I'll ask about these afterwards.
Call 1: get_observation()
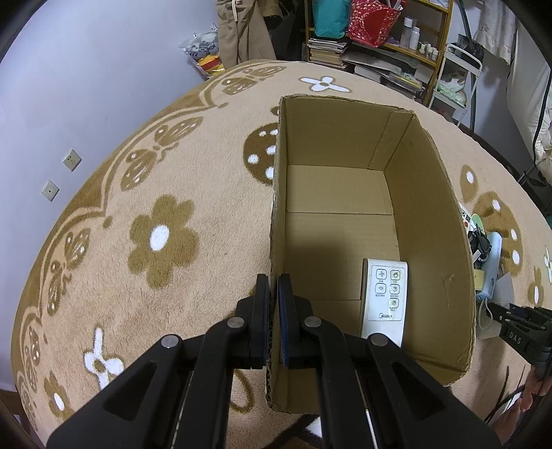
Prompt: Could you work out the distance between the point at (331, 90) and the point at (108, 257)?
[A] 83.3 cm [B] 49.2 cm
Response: B

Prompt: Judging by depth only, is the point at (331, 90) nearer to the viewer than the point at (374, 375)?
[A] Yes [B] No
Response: B

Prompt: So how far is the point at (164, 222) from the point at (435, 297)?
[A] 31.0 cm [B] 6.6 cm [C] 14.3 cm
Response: A

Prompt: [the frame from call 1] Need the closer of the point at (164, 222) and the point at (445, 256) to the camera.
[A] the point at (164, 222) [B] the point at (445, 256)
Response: B

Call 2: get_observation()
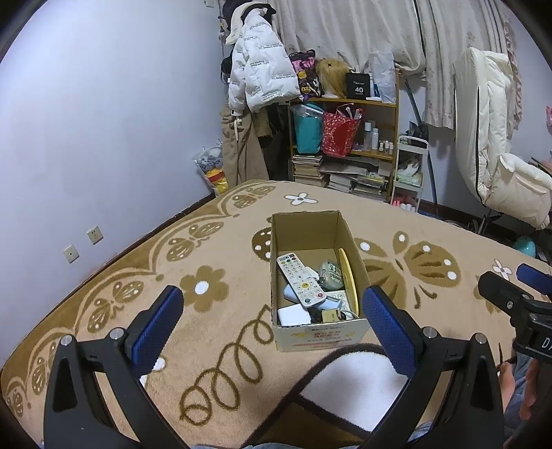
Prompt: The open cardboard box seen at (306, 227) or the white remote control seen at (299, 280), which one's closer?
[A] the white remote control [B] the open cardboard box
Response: A

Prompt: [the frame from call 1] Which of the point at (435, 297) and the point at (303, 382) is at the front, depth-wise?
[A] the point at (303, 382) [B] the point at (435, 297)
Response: B

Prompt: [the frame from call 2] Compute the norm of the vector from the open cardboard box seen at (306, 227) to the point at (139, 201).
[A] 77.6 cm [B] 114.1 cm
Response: B

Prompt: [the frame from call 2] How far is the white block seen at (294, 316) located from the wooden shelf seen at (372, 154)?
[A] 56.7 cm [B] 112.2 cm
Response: B

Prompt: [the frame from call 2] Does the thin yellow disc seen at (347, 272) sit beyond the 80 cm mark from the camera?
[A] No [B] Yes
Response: A

